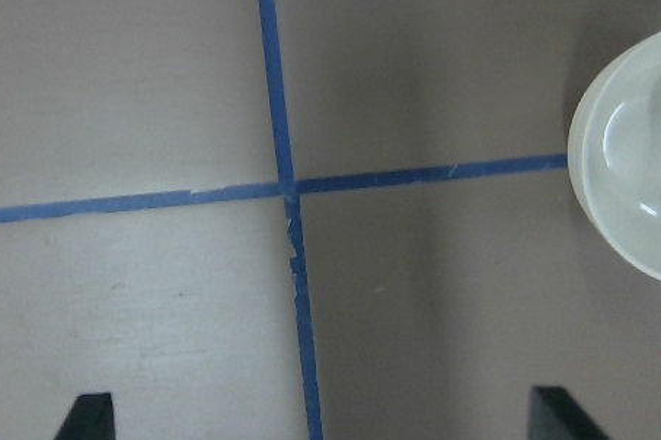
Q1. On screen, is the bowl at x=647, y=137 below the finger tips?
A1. no

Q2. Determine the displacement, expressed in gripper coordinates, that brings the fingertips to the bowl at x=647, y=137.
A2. right: 8.9 inches, up: 1.7 inches, forward: 10.6 inches

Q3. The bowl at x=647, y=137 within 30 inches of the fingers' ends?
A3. yes

